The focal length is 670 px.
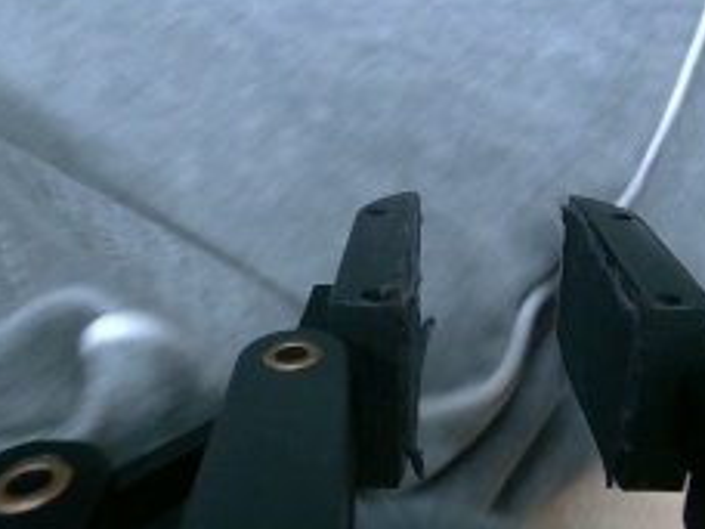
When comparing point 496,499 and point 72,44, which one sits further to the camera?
point 72,44

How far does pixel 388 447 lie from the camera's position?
0.078 m

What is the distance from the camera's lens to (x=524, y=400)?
0.110 m

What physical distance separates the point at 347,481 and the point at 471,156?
0.326 ft

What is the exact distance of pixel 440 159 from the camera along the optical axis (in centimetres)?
14.5

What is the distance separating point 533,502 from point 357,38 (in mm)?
118

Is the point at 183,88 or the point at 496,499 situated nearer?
the point at 496,499

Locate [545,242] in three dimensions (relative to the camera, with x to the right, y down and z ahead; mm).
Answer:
(38, -4, 127)

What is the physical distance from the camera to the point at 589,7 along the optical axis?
16.2 cm

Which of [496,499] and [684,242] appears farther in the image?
[684,242]

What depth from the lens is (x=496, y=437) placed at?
108 mm

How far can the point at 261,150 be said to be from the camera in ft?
0.512

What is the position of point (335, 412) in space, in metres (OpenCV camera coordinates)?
(-0.001, 0.014, 0.064)

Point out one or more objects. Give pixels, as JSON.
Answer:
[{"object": "white cord", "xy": [687, 63]}]

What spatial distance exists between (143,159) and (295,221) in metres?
0.041

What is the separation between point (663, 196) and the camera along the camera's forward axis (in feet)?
0.434

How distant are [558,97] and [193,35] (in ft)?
0.310

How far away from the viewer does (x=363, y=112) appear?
0.159 m
